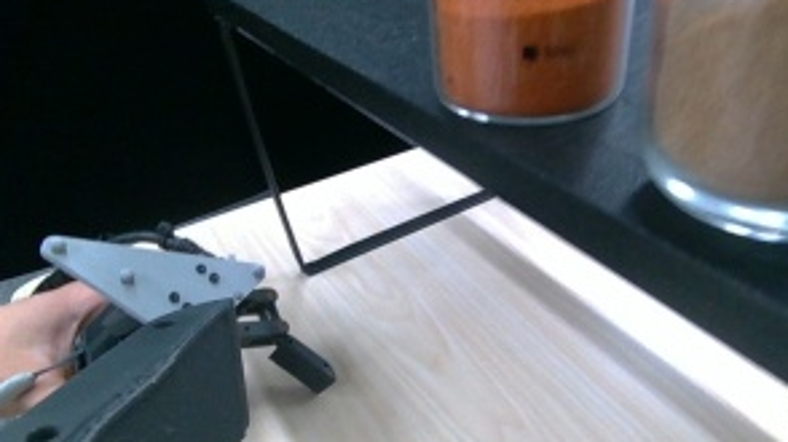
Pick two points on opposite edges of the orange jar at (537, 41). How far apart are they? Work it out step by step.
Actual span ≈ 5.2 cm
Edge pixels: (435, 41), (625, 41)
Span in pixels = 625 - 435 = 190 px
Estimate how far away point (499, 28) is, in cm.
14.6
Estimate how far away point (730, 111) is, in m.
0.10
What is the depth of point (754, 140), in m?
0.10
